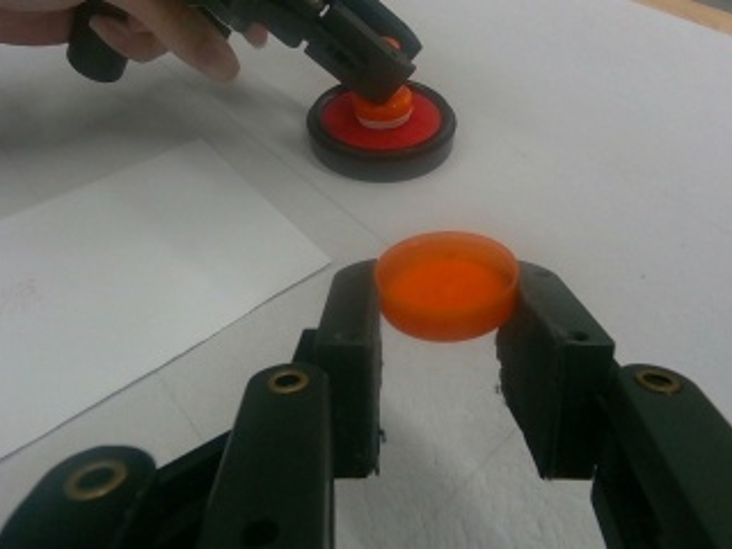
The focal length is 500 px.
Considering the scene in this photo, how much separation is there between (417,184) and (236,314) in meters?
0.096

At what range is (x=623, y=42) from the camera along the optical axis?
0.302m

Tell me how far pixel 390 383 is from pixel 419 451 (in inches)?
0.91

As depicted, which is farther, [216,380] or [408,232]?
[408,232]

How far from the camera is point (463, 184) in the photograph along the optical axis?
8.50 inches

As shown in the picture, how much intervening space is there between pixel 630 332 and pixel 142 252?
179mm

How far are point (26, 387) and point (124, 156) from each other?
0.383ft

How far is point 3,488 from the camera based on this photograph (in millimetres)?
138

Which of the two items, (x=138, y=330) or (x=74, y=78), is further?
(x=74, y=78)

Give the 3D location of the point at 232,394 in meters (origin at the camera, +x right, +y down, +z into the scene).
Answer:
(-0.040, 0.036, 0.154)

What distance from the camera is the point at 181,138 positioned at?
0.243 meters

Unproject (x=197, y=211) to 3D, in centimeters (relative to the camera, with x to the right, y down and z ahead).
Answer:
(-6.8, -2.6, 20.8)

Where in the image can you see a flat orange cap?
(447,282)

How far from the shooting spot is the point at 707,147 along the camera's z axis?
23.0 centimetres

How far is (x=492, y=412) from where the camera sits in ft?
0.481

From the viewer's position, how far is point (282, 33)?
0.625ft

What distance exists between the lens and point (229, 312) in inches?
6.85

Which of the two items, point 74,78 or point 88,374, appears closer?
point 88,374
